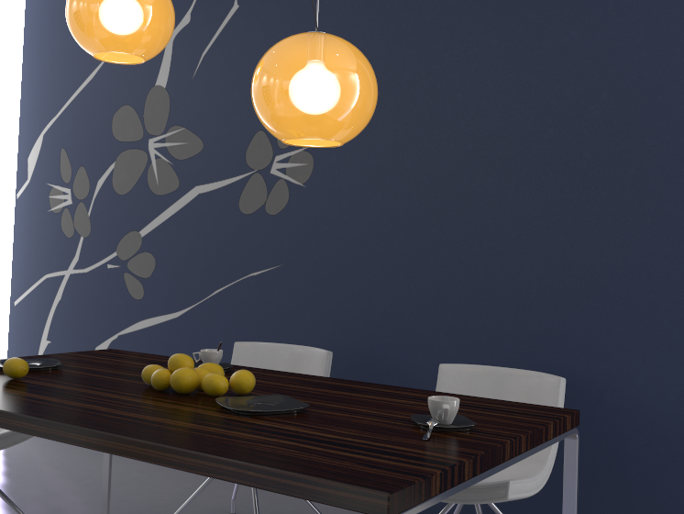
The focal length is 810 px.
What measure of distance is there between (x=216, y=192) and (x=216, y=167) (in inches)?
5.5

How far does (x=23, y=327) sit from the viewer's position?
214 inches

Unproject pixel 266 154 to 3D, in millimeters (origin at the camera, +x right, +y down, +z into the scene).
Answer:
(-404, -546, 4330)

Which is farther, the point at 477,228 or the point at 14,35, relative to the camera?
the point at 14,35

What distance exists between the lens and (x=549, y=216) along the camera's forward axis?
347cm

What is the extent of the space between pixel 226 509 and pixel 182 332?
1.12m

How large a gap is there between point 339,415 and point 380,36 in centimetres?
232

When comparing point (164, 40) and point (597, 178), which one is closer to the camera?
point (164, 40)

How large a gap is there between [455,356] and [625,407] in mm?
768

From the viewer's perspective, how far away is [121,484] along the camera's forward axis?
14.0 ft

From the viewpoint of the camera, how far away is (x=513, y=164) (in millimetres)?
3563

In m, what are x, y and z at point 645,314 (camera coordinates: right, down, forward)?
(1.21, 0.23, 3.24)

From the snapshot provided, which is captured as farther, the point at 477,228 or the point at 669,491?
the point at 477,228

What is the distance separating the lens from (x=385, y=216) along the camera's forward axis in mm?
3915

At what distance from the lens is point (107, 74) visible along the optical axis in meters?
5.04

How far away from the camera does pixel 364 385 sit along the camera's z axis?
2.76 meters

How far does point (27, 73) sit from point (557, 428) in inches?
180

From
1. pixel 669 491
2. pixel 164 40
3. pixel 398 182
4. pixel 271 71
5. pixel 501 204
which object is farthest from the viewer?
pixel 398 182

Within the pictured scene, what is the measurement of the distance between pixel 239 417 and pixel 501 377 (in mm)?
1366

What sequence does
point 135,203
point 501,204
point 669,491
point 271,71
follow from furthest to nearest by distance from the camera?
point 135,203
point 501,204
point 669,491
point 271,71

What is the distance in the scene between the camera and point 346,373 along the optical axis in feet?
13.2

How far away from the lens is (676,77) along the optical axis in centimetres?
319

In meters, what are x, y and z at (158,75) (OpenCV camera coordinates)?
(-1.09, -1.07, 4.80)
